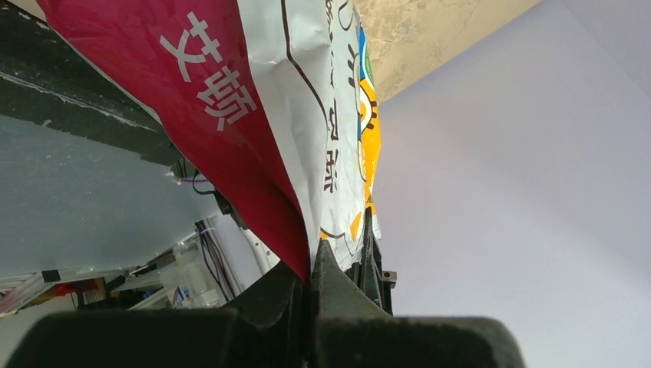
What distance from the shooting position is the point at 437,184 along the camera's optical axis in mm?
768

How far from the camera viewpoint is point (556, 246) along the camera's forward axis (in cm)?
69.1

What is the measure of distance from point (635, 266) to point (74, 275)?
1.225 meters

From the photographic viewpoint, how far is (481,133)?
759mm

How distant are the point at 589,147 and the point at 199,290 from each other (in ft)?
3.392

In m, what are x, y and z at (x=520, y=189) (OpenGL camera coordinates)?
(0.418, -0.006, -0.724)

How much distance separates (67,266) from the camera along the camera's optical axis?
2.327ft

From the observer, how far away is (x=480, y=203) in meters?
0.739

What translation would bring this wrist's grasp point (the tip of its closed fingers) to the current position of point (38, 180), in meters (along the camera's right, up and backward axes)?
(-0.379, 0.033, -0.283)

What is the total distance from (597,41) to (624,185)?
1.068 ft

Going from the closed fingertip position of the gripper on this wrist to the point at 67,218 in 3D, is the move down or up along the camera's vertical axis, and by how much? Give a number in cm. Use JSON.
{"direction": "down", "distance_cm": 2.8}

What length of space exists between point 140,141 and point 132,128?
0.111 feet

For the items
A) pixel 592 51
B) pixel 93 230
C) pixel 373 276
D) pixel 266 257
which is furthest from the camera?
pixel 592 51

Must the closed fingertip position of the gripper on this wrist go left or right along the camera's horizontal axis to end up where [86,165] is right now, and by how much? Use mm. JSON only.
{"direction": "left", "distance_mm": 330}

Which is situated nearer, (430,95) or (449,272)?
(449,272)

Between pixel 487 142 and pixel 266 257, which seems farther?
pixel 487 142

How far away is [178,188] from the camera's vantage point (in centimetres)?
65.2

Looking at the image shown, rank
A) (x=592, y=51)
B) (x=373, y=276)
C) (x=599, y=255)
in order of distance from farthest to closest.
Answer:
(x=592, y=51) > (x=599, y=255) > (x=373, y=276)

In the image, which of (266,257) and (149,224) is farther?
(149,224)

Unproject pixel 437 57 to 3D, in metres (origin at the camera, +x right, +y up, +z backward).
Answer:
(0.238, 0.288, -0.733)

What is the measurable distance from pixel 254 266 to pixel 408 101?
570mm

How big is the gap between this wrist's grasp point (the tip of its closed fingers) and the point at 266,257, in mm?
434

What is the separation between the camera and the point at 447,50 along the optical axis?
727 mm

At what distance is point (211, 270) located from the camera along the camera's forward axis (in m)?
0.880

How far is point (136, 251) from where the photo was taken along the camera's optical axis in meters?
0.838

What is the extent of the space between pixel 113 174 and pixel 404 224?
1.921 ft

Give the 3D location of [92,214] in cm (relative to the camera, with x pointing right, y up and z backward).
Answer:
(-42.0, -4.8, -57.6)
